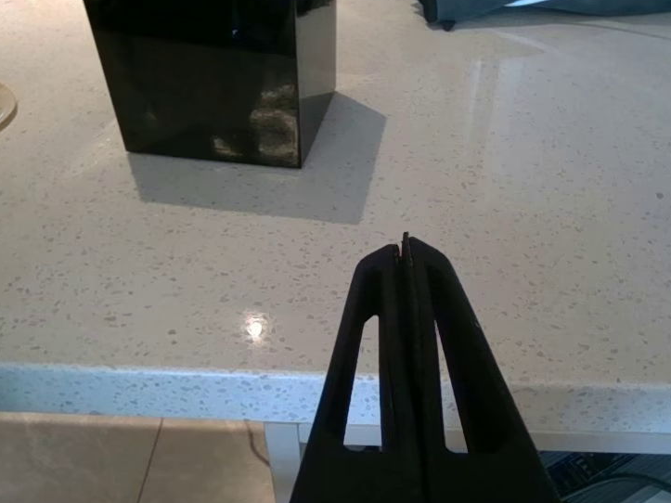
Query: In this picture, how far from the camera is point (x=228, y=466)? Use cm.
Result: 114.5 centimetres
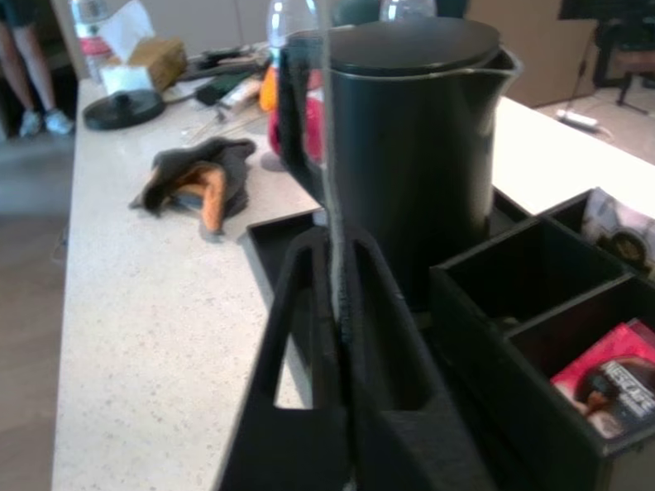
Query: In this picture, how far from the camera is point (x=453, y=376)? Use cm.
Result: 36.7 centimetres
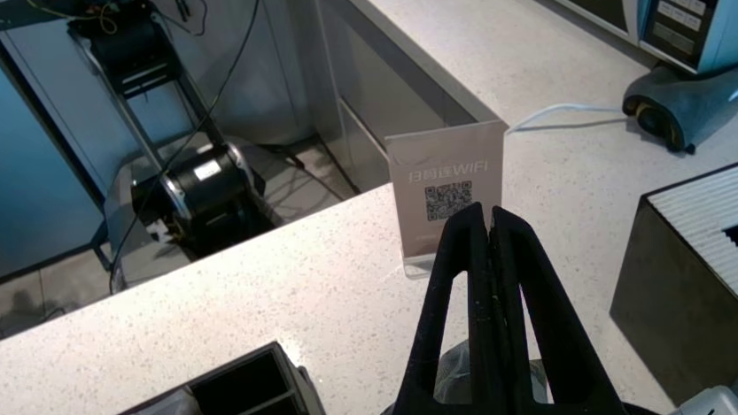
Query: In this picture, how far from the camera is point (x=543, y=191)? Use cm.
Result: 62.8 centimetres
